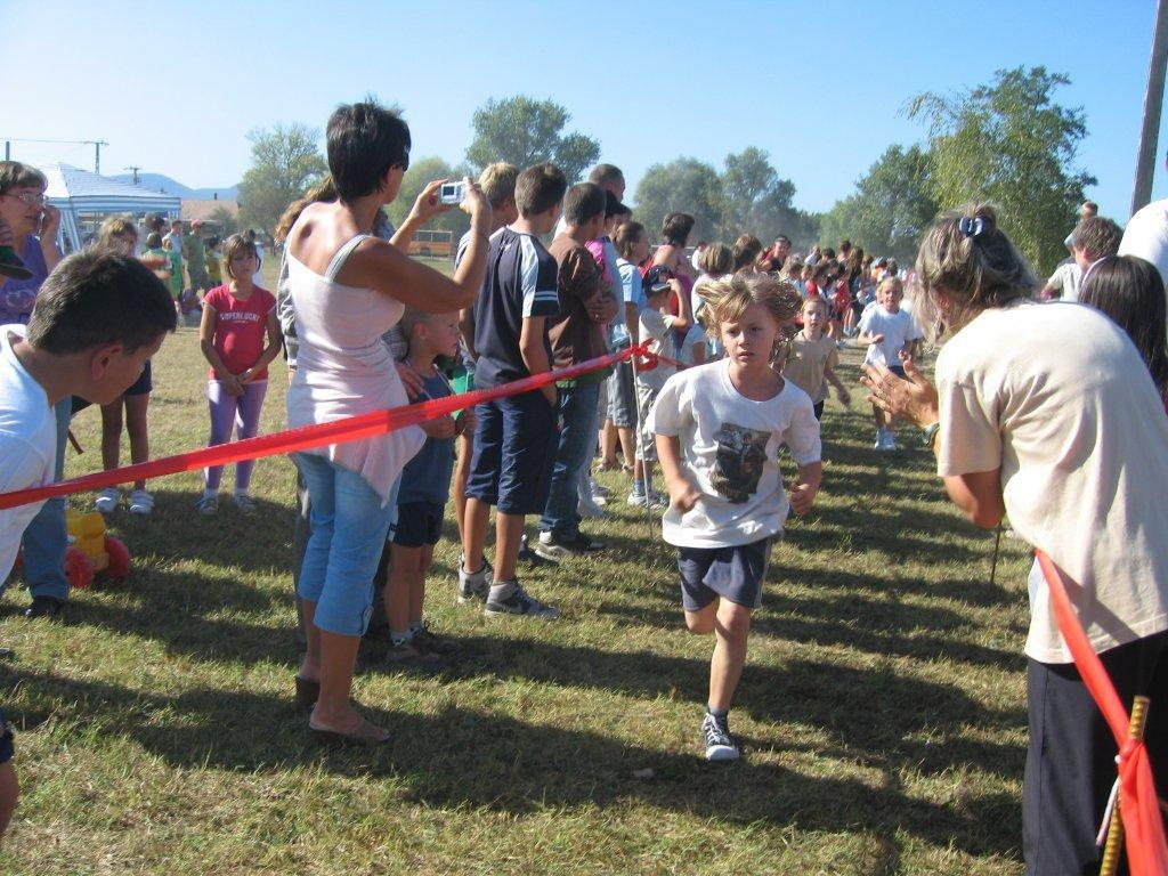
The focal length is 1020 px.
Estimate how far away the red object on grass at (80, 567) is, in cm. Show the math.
Edge pixels: (76, 547), (76, 588)
Actual span ≈ 22.7 cm
Span in pixels = 588 - 547 = 41 px
Distance = focal length * actual span / span in pixels = 1020 * 22.7 / 41 = 564.7 cm
